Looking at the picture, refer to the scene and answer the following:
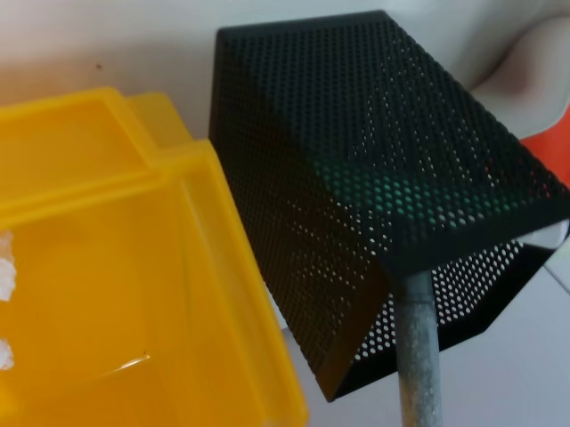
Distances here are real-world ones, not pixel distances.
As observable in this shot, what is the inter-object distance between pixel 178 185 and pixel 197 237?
1.4cm

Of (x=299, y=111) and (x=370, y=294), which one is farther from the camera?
(x=299, y=111)

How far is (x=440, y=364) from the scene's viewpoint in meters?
0.379

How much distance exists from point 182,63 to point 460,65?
0.141 metres

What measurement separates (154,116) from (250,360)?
0.069 metres

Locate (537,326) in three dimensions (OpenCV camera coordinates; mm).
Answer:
(184, 84, 408)

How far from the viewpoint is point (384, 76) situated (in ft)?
0.598

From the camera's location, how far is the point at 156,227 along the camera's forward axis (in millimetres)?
182

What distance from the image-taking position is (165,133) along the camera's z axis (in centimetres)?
14.1

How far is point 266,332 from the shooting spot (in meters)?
0.132

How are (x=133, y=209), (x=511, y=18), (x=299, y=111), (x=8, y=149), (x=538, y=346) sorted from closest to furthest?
(x=8, y=149) → (x=299, y=111) → (x=133, y=209) → (x=511, y=18) → (x=538, y=346)

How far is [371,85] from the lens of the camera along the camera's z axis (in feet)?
0.581

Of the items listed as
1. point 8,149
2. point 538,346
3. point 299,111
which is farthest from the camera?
point 538,346

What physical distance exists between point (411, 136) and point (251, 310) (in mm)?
72

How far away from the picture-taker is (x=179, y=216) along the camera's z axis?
14.5 centimetres

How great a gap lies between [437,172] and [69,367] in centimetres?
22.6

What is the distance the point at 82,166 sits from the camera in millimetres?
131

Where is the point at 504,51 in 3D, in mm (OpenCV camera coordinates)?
(105, -81, 268)

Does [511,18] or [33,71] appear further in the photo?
[511,18]

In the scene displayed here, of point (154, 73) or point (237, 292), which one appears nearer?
point (237, 292)

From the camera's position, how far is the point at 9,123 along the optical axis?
138 mm

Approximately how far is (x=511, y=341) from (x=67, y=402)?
30.0cm

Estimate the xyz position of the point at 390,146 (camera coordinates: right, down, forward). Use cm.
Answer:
(2.9, -2.0, 15.8)
